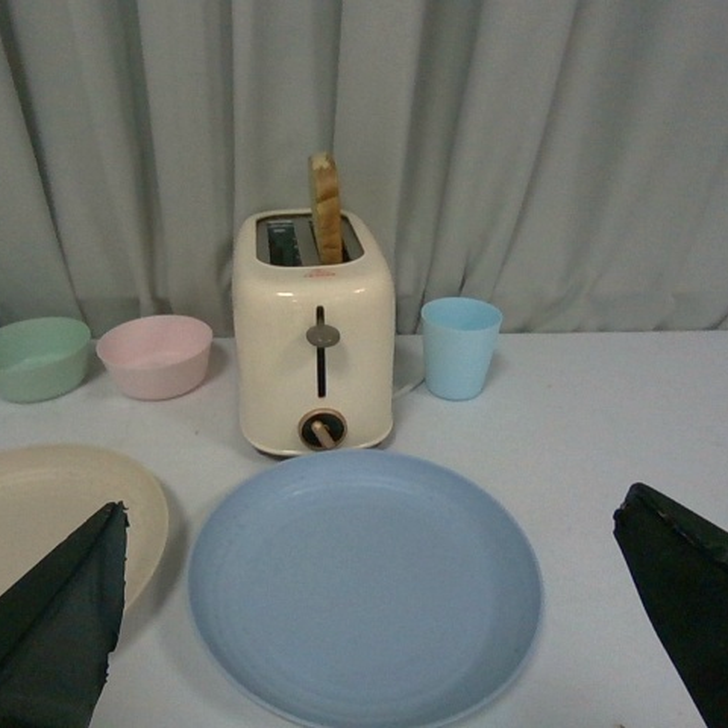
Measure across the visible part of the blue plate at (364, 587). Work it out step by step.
Real size ≈ 22.2 cm
Edge pixels: (188, 589), (540, 589)
Size in pixels = 540 - 188 = 352 px
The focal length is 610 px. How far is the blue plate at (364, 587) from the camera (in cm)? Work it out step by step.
Distance = focal length × real size / size in pixels = 610 × 22.2 / 352 = 38.5 cm
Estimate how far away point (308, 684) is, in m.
0.343
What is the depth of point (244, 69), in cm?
54.8
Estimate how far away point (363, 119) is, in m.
0.575
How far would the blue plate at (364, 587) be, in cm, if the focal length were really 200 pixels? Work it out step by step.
Distance = focal length × real size / size in pixels = 200 × 22.2 / 352 = 12.6 cm
